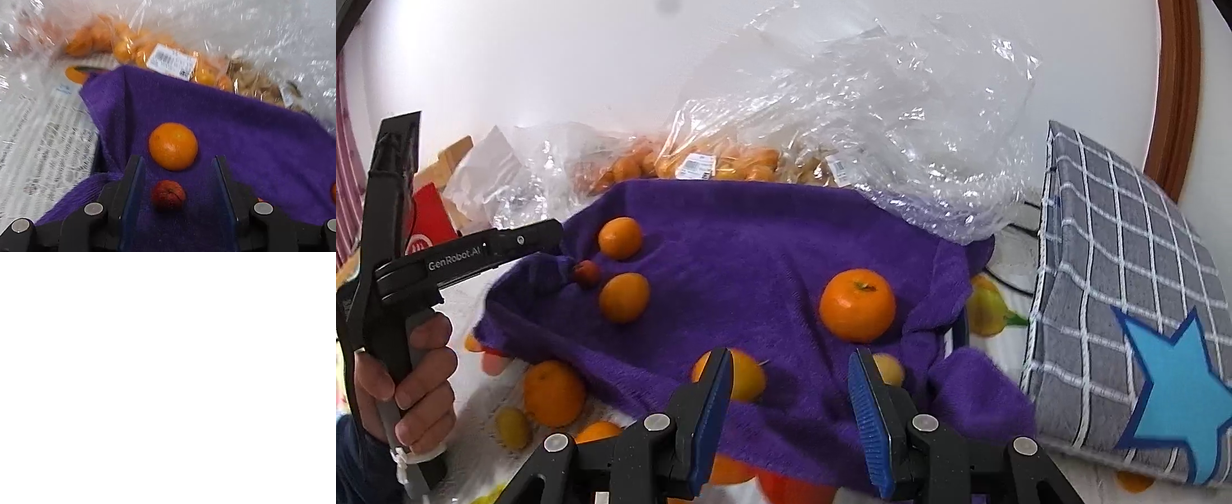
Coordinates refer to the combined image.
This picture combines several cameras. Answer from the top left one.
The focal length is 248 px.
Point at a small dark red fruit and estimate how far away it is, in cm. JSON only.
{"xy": [168, 195], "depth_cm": 15.9}
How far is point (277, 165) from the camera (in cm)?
24.9
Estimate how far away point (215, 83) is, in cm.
31.4
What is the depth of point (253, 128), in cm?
28.3
